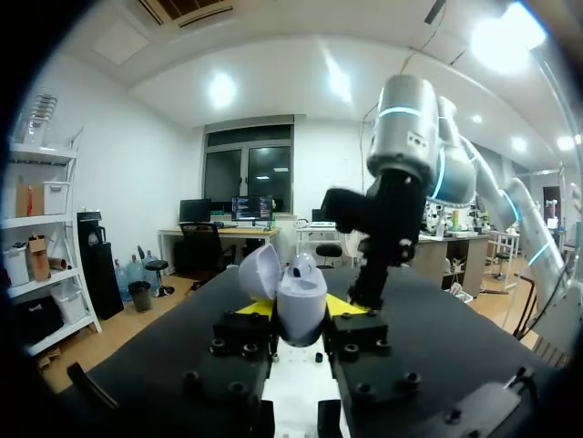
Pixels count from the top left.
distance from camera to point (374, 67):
1465mm
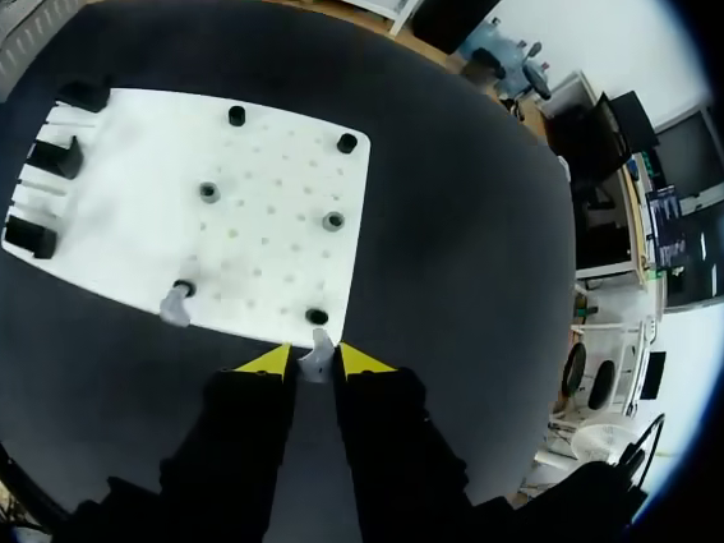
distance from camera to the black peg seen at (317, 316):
155mm
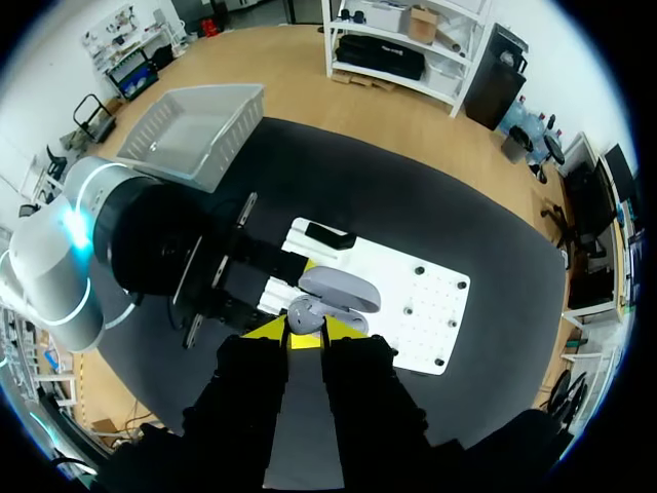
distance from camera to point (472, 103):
1232mm
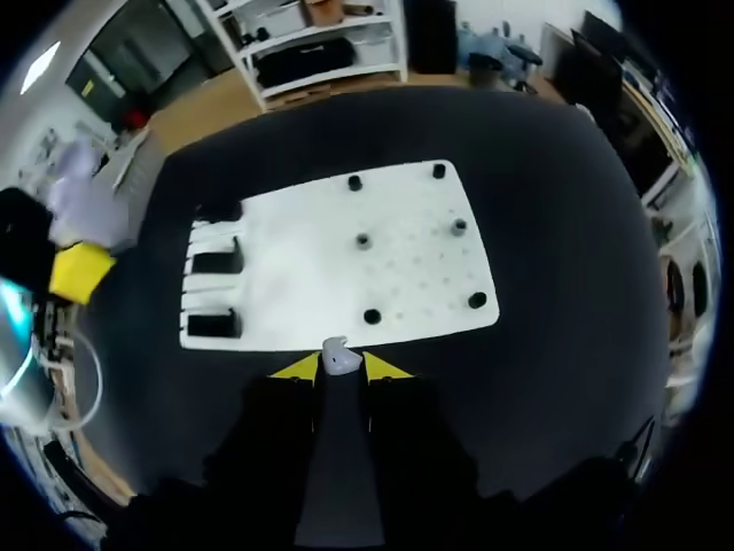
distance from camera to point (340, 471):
147mm
